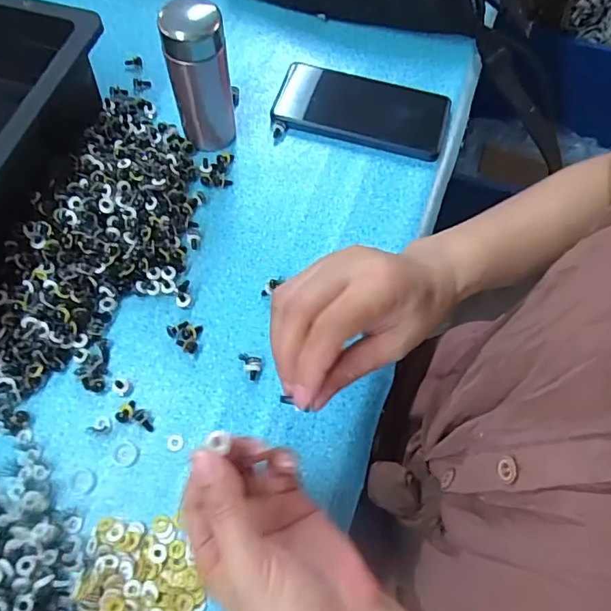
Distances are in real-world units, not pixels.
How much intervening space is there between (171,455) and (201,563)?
0.11 meters

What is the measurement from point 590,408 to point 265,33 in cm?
50.0

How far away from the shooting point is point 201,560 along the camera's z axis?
26.4 cm

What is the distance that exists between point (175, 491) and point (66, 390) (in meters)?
0.12

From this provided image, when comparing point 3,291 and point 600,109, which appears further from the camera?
point 600,109

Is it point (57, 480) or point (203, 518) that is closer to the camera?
point (203, 518)

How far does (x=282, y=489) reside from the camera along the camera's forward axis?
0.30 m

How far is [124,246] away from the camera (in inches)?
16.14

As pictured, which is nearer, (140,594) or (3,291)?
(140,594)

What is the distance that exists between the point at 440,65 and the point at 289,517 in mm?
476

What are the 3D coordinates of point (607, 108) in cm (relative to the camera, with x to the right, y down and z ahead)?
(81.5, -53.3, 136.8)

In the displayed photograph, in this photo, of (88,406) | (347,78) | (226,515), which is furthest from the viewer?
(347,78)

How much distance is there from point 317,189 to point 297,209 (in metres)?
0.03

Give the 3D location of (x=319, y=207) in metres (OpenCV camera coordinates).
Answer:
(0.012, -0.090, 0.458)

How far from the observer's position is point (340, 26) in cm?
55.0

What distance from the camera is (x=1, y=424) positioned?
14.42 inches

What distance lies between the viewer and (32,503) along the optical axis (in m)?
0.34

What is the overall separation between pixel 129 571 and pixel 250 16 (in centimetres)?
54.7

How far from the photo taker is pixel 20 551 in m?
0.33

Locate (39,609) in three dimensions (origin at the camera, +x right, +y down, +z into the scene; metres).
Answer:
(-0.165, 0.187, 0.316)

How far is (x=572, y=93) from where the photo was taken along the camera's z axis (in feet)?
4.44

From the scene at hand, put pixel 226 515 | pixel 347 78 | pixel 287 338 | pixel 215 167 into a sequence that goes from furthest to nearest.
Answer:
pixel 347 78 → pixel 215 167 → pixel 287 338 → pixel 226 515

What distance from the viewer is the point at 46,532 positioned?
338 millimetres
